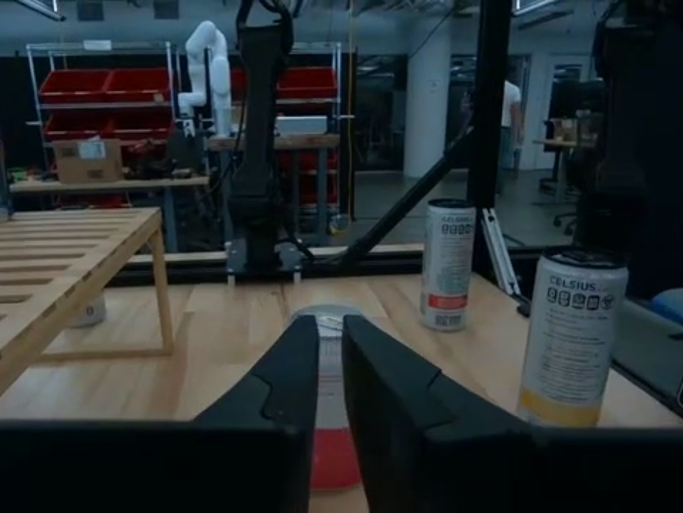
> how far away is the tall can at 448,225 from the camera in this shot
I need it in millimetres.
roughly 531 millimetres
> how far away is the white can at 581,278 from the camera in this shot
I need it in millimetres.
roughly 313 millimetres
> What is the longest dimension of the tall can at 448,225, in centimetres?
roughly 16.1 centimetres
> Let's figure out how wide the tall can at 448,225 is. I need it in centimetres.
roughly 5.4 centimetres
